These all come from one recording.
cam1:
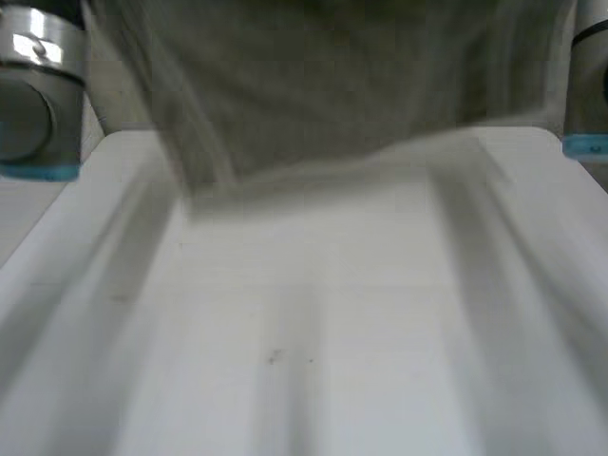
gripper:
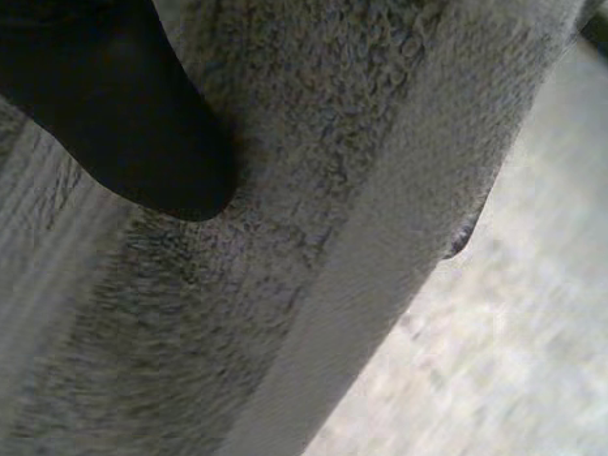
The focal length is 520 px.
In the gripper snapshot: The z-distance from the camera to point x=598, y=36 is 102.9 centimeters.
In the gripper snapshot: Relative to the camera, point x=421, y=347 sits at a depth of 63.0 centimeters.
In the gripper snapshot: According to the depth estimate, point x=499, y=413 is 62.9 centimeters from the camera.
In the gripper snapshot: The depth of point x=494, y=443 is 61.0 centimeters.
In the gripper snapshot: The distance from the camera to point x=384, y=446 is 56.1 centimeters.
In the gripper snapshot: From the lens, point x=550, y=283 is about 74.9 centimeters away.
